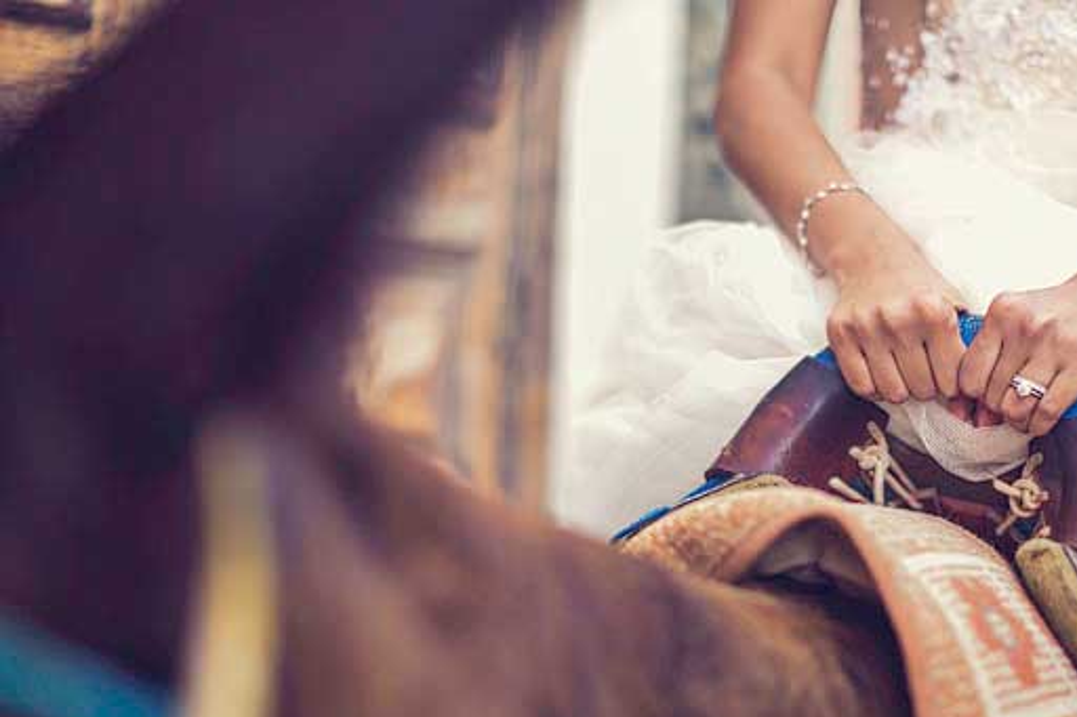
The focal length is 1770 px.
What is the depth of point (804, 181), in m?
1.158
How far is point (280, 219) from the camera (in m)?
0.559
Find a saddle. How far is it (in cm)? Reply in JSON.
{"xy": [1010, 514], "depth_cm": 95.3}
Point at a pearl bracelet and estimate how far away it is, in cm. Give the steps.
Pixel: (813, 209)
Opposite edges: (802, 257), (836, 181)
Span in pixels = sqrt((836 - 802)**2 + (257 - 181)**2) = 83 px
Actual span ~ 5.4 cm
Depth = focal length * actual span / span in pixels = 1770 * 5.4 / 83 = 115.2 cm
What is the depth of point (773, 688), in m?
0.729
